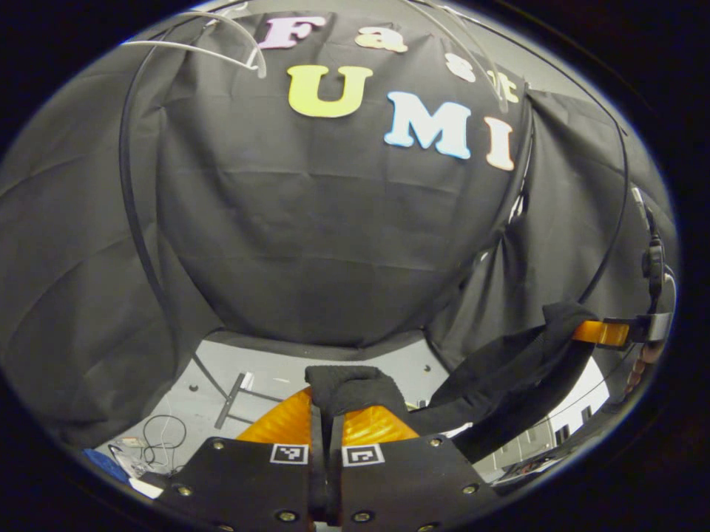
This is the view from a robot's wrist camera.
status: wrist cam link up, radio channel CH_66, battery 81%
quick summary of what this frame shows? A fisheye view of a gripper with orange fingers holding a black cloth, with another orange-fingered gripper at the right and a dark fabric backdrop with colourful letters behind.
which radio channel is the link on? CH_66
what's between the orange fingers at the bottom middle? A piece of black cloth is between them.
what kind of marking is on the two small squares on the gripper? They have black and white fiducial-style tag patterns.
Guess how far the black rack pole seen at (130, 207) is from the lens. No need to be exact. Somewhere near 0.25 m.
